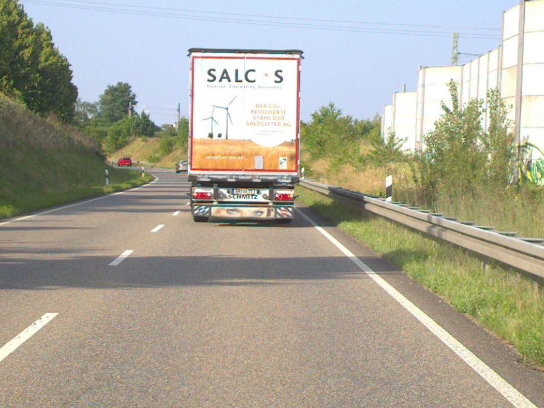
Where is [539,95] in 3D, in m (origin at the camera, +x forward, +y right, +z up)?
(56.70, 8.56, 3.46)

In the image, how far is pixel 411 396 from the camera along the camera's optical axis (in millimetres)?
11596

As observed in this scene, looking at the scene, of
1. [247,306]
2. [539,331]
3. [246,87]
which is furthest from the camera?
[246,87]

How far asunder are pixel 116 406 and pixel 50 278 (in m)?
11.4

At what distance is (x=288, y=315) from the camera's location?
1744 cm

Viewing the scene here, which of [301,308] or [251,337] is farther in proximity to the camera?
[301,308]

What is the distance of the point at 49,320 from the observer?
54.1ft

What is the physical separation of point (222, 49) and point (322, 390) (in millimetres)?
28125

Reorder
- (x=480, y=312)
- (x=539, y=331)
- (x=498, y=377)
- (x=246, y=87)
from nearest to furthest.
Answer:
(x=498, y=377) < (x=539, y=331) < (x=480, y=312) < (x=246, y=87)

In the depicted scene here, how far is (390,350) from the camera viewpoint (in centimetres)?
1439

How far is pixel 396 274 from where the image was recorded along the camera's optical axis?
77.9 ft

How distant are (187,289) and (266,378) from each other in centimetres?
828

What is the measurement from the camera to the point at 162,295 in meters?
19.6

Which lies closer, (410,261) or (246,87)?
(410,261)

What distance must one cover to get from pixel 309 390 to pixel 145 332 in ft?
13.1

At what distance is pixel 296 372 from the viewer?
41.8 ft

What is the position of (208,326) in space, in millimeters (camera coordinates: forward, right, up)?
(16032, -569, -1099)

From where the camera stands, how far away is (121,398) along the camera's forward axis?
37.0 feet

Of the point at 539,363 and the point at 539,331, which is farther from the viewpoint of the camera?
the point at 539,331

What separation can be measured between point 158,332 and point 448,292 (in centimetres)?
568

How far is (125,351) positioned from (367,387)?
2.84 m

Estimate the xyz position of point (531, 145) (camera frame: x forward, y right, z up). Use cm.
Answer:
(4737, 694, 155)

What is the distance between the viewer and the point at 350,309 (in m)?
18.2
